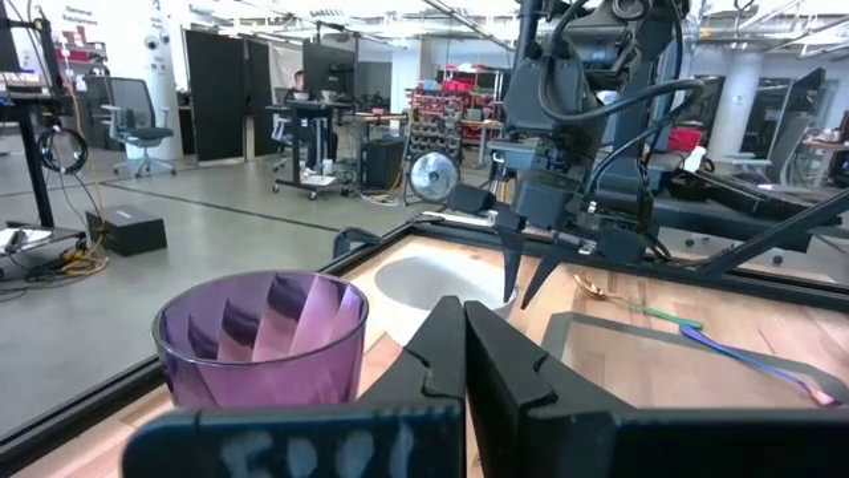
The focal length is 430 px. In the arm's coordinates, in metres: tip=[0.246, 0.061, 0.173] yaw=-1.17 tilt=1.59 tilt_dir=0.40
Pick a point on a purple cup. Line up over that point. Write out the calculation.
Purple cup: pixel (260, 332)
Going straight down, the gripper lands: below the image
Gap right in the image ≈ -0.107 m
Gap up in the image ≈ 0.127 m
Image right, in the arm's axes = (cos(yaw), sin(yaw)) = (cos(-1.17), sin(-1.17)) = (0.390, -0.921)
Image up, in the arm's axes = (-sin(yaw), cos(yaw)) = (0.921, 0.390)
Move = gap right · image right + gap up · image up = -0.107 · (0.390, -0.921) + 0.127 · (0.921, 0.390) = (0.075, 0.148) m
Target = tip + move = (0.246, 0.061) + (0.075, 0.148) = (0.321, 0.209) m
Length of the move = √(0.075² + 0.148²) = 0.166 m
Lined up to begin with (within 0.02 m)? 0.166 ≥ 0.02, so no
